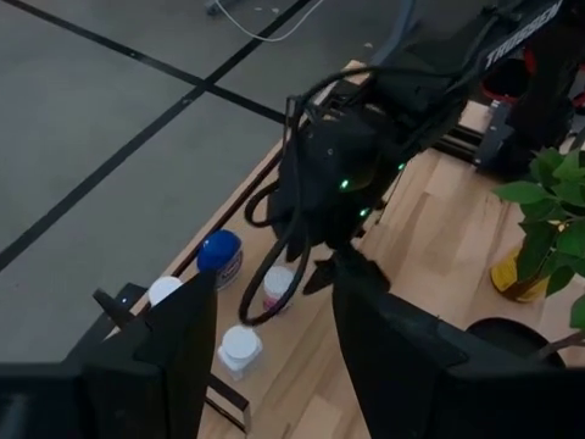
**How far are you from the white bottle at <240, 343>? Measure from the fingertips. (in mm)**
356 mm

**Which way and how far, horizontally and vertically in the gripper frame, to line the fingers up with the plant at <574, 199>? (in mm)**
right: 214 mm, then down: 20 mm

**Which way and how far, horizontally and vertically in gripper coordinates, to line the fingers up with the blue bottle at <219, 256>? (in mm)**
left: 44 mm, then down: 158 mm

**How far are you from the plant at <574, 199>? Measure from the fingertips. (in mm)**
268 mm

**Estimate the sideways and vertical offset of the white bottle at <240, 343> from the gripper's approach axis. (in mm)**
left: 16 mm, then down: 224 mm

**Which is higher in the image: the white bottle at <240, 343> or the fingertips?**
the fingertips

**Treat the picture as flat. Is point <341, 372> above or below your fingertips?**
below

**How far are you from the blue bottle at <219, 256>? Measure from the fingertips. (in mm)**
401 mm

